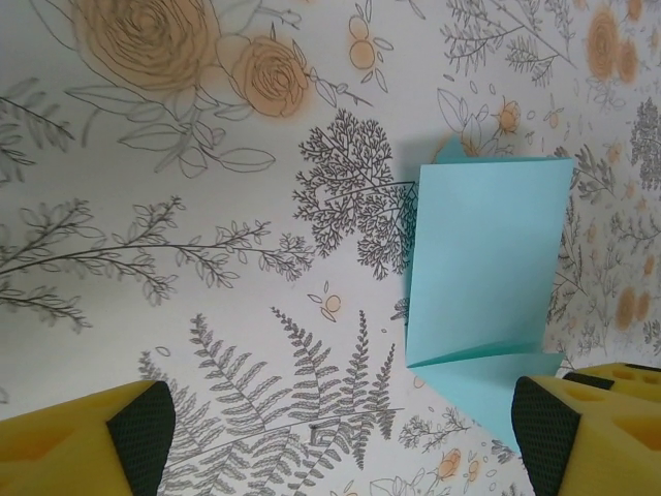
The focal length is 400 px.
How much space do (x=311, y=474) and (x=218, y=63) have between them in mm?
167

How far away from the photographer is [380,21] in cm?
16.5

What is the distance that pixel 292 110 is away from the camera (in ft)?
0.485

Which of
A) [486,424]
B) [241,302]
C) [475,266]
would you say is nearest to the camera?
[241,302]

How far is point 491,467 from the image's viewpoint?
0.257 metres

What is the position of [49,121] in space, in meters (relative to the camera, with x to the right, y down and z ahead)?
(-0.077, -0.034, 0.108)

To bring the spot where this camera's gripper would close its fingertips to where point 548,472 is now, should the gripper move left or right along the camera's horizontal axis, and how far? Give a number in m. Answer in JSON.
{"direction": "right", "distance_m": 0.041}

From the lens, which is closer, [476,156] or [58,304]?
[58,304]

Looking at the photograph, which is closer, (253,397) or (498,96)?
(253,397)

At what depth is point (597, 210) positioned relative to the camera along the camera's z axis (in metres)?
0.297

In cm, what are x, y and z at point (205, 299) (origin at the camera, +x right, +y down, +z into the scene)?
(-4.4, 1.7, 13.8)

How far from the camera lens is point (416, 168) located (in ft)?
0.613

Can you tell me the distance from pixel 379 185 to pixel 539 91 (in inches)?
5.33

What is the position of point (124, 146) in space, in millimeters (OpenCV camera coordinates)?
(-62, -30, 119)

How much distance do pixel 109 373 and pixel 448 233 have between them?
146 mm

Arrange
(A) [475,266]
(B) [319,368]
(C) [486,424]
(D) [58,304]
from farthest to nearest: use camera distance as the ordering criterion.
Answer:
1. (C) [486,424]
2. (A) [475,266]
3. (B) [319,368]
4. (D) [58,304]

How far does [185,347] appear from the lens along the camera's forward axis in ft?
0.448

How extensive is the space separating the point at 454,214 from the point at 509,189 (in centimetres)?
3.4

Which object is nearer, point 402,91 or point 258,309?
point 258,309

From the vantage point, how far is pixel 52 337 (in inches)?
4.50

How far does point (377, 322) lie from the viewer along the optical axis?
18.5cm

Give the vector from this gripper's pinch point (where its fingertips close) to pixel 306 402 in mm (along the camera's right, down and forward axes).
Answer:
(-13, 30, 74)

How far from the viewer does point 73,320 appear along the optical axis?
117 mm

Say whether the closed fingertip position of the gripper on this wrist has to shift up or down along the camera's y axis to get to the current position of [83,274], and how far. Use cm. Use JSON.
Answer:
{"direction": "up", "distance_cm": 2.7}

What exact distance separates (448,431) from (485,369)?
43 mm

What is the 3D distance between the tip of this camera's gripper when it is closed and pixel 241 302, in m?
0.065
